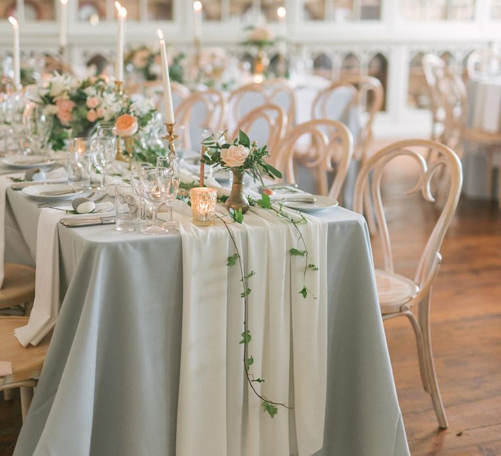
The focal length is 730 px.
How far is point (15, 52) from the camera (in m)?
3.00
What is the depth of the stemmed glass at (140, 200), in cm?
176.3
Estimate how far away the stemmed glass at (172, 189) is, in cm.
177.1
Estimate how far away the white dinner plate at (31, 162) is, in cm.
259.8
